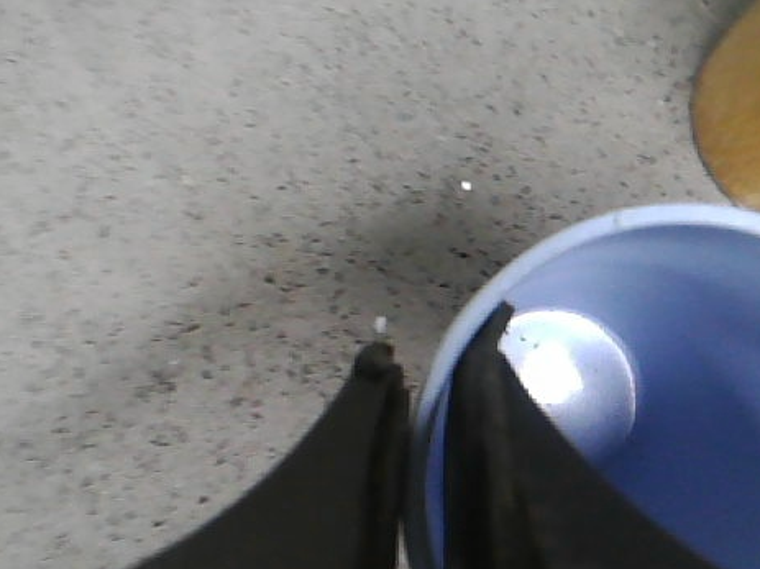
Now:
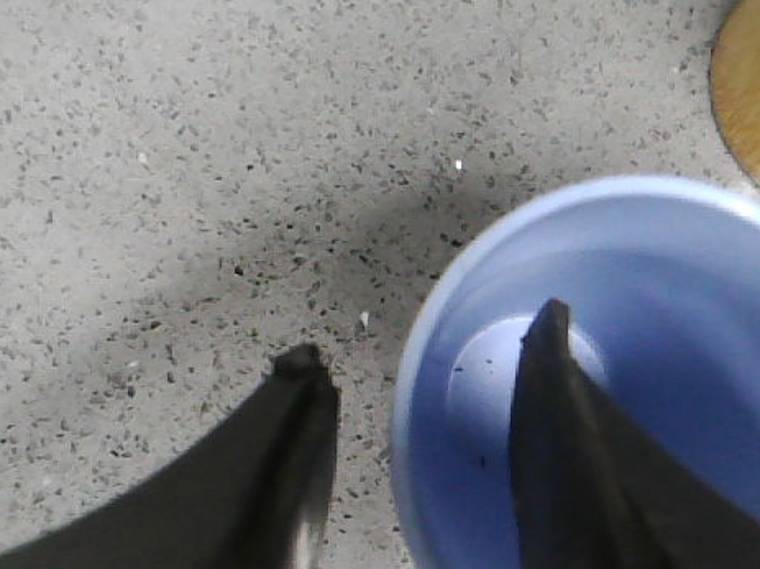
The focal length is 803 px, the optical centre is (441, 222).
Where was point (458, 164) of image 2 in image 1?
[467, 185]
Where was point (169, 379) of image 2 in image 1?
[206, 376]
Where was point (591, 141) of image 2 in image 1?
[585, 165]
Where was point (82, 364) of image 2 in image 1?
[129, 362]
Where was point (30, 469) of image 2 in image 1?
[79, 457]
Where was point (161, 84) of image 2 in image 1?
[205, 115]
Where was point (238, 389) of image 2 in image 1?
[267, 385]
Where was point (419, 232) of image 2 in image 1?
[430, 245]
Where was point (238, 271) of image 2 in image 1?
[270, 280]
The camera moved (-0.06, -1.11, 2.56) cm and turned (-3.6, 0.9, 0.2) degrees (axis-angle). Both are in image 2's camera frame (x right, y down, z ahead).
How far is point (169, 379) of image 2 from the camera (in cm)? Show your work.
Same point in image 1: (206, 376)
Lens distortion: small
Corrected for the turn = (206, 376) rotated by (3.6, -0.9, -0.2) degrees = (195, 326)
Shift in y = 326 - 379 = -53 px
Pixels from centre = 326 - 222 = 104 px
Depth = (focal length * move down - pixels from centre * move ahead) / shift = (803 * (-1.11) - 104 * 2.56) / (-53) = (-891.33 - 266.24) / (-53) = -1157.57 / (-53) = 21.8 cm
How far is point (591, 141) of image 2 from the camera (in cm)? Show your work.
Same point in image 1: (585, 165)
Lens distortion: small
Corrected for the turn = (585, 165) rotated by (3.6, -0.9, -0.2) degrees = (573, 114)
Shift in y = 114 - 141 = -27 px
Pixels from centre = 114 - 222 = -108 px
Depth = (focal length * move down - pixels from centre * move ahead) / shift = (803 * (-1.11) - (-108) * 2.56) / (-27) = (-891.33 - (-276.48)) / (-27) = -614.85 / (-27) = 22.8 cm
